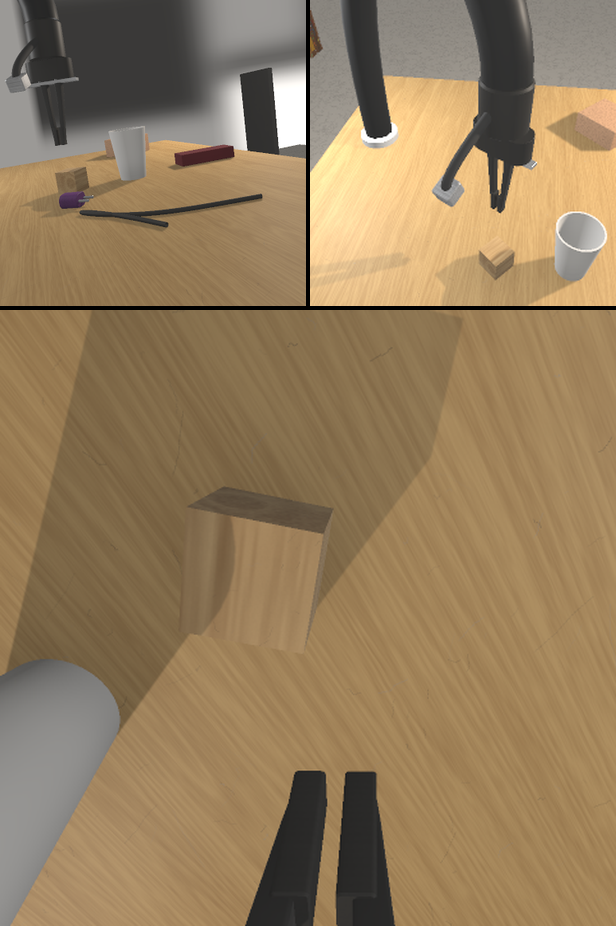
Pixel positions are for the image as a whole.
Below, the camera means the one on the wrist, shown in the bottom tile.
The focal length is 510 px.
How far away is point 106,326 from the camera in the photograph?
0.18m

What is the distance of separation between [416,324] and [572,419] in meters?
0.06

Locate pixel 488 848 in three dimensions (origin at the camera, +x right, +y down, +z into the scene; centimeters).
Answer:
(9.2, 11.7, 25.0)

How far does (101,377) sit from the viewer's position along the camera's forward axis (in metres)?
0.19

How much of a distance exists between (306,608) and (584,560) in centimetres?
11.2

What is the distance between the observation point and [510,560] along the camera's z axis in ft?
0.63

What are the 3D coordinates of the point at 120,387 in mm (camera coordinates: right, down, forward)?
(-64, -80, 188)

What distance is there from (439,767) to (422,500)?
12.5 cm

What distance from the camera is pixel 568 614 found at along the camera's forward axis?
7.80 inches

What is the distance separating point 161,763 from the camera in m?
0.25

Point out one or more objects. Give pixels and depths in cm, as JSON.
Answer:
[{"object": "cube", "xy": [253, 568], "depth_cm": 16.3}]

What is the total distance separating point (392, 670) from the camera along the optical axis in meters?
0.22

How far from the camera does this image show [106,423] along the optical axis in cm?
19.4

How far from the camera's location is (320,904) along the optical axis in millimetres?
277
